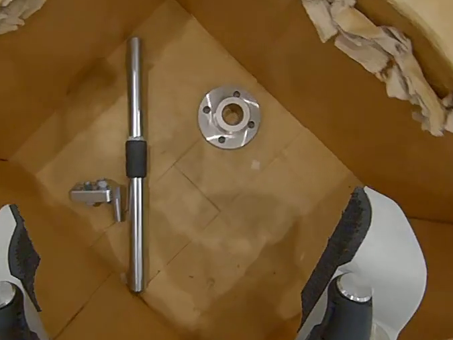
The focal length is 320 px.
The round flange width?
5.8 centimeters.
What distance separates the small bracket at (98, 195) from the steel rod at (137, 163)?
4.4 centimeters.
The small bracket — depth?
28.4 centimeters.
